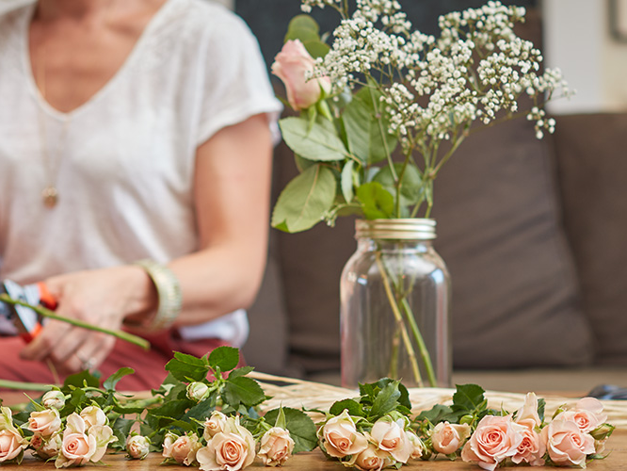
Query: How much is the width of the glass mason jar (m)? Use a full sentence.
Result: The glass mason jar has a width of 0.10 m.
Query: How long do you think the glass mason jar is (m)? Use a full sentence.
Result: In real life, the glass mason jar is about 0.15 m long.
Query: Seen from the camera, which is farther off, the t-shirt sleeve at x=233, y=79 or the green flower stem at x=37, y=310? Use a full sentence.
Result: In this photo, of the t-shirt sleeve at x=233, y=79 and the green flower stem at x=37, y=310, the more distant one is the t-shirt sleeve.
